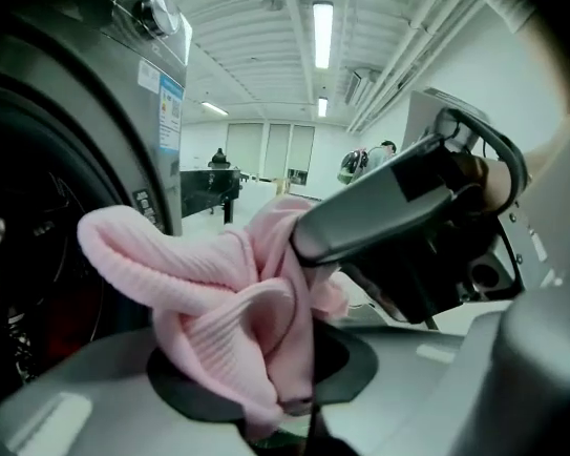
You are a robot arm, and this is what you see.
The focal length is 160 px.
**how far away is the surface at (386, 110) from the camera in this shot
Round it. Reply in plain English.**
About 2.6 m from the camera.

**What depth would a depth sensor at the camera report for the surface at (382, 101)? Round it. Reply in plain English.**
It's 2.4 m away.

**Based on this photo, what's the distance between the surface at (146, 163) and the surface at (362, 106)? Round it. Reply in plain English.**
The distance is about 4.1 m.

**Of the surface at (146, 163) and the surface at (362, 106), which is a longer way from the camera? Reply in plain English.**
The surface at (362, 106), by depth.

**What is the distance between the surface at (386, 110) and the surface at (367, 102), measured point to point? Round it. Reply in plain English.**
Approximately 0.5 m.

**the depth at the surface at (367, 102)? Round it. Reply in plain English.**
About 2.6 m.

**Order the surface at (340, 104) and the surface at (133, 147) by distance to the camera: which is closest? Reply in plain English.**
That would be the surface at (133, 147).

